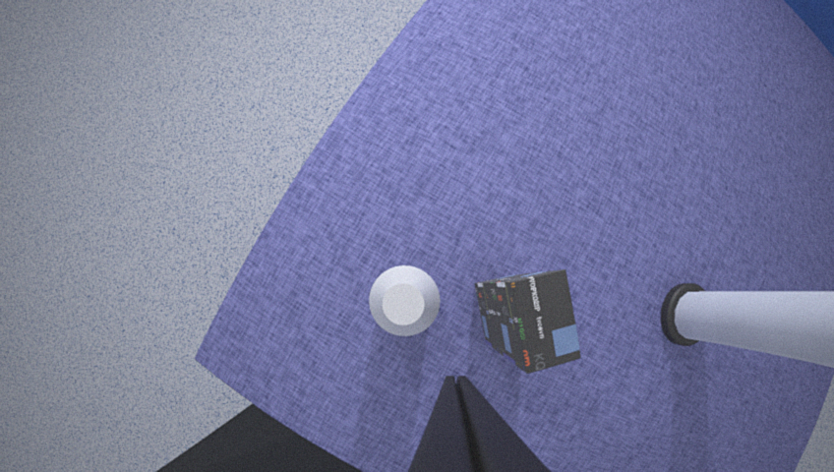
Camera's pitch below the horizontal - 83 degrees
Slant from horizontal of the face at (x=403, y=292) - 0 degrees
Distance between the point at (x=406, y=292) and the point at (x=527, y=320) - 0.096 m
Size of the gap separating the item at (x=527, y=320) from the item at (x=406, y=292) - 0.052 m
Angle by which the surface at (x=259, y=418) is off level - 90 degrees
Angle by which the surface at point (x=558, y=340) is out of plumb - 90 degrees
